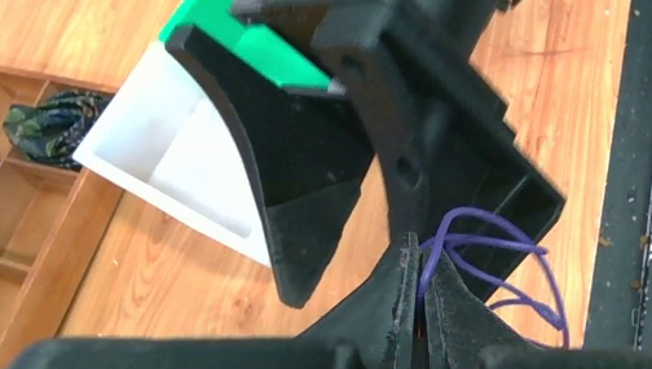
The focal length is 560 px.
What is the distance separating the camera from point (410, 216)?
15.7 centimetres

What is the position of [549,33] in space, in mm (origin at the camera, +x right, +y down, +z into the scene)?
(202, -138, 481)

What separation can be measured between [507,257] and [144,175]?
0.434m

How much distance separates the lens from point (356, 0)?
131 millimetres

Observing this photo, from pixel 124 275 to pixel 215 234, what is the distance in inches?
5.52

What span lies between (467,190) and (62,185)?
48.3 cm

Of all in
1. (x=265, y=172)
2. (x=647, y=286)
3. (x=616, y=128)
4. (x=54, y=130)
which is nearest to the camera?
(x=265, y=172)

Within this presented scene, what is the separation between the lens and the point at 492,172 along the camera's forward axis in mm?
170

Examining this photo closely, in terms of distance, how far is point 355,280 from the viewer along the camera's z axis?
18.21 inches

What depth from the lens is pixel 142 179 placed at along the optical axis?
548 millimetres

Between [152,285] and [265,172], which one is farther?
[152,285]

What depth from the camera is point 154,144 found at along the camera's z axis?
1.787 ft

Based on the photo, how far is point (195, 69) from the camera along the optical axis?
0.215 metres

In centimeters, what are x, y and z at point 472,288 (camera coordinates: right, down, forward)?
(4.8, 3.4, 17.7)

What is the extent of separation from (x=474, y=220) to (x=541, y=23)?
386mm

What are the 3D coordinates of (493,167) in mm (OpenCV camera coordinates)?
(52, -5, 169)

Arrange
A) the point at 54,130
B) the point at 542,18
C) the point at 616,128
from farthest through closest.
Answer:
the point at 54,130 > the point at 542,18 > the point at 616,128

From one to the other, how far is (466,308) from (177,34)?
15.7cm

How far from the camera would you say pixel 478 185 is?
0.170 metres

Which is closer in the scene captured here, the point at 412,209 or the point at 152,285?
the point at 412,209

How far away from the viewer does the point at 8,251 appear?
0.566 m

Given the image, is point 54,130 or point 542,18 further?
point 54,130

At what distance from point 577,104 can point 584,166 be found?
0.057 meters
